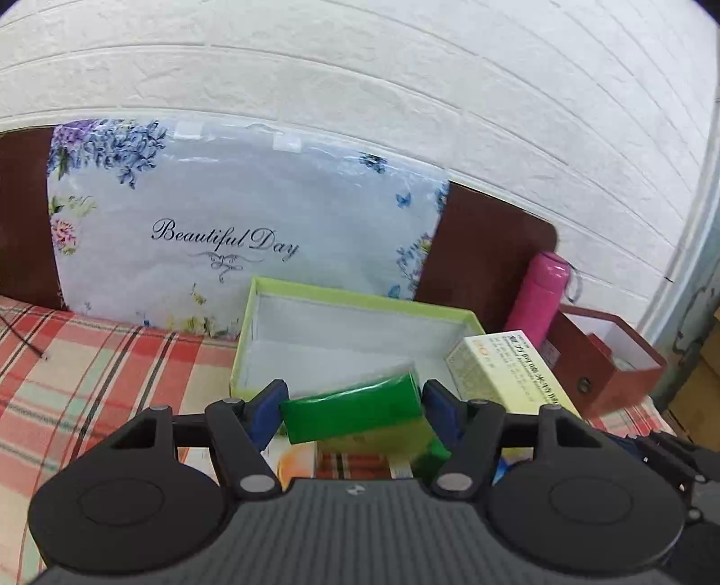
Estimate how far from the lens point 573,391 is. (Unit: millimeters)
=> 428
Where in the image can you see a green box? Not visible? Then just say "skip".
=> 351,412
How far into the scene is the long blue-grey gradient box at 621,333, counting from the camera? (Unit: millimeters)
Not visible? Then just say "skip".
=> skip
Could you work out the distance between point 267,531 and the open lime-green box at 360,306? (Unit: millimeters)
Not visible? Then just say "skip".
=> 354
